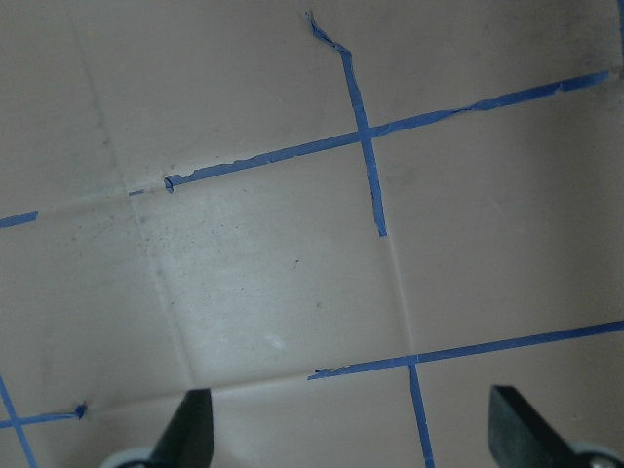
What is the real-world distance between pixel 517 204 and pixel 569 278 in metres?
0.092

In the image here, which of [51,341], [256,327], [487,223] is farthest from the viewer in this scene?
[51,341]

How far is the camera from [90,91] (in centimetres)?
44.8

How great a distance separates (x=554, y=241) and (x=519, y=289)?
0.057 metres

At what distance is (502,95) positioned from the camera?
0.409m

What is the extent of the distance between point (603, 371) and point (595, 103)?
0.876 ft

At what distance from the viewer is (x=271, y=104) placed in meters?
0.433

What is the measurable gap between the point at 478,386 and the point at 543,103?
289 millimetres

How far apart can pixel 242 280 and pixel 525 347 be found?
0.983 ft

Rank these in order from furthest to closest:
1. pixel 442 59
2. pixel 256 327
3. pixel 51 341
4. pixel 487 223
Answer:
pixel 51 341
pixel 256 327
pixel 487 223
pixel 442 59

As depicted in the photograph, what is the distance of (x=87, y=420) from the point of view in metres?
0.537

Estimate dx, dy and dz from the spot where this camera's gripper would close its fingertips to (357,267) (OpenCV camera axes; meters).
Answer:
(0.030, -0.023, 0.300)

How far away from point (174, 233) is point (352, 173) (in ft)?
0.644

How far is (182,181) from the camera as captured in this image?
1.506 feet

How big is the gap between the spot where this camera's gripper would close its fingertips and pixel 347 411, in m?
0.366

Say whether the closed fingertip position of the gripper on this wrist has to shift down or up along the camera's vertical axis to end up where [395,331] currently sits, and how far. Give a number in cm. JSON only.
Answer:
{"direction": "down", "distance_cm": 4.4}

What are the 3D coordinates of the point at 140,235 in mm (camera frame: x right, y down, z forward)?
(-187, 4, 477)

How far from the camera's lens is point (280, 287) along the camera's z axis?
0.473 meters

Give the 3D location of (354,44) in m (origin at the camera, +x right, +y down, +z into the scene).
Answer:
(0.034, -0.171, 0.413)

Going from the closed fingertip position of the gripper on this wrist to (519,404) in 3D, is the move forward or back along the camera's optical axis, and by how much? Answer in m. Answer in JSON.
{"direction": "back", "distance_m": 0.030}

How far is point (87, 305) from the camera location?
1.647ft

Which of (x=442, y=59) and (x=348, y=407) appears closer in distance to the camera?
(x=442, y=59)

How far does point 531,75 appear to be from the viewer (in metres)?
0.403

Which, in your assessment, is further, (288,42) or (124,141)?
(124,141)

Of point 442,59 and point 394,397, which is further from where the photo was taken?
point 394,397

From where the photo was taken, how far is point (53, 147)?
46.5 cm

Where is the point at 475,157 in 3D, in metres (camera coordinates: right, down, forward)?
(0.148, -0.069, 0.424)
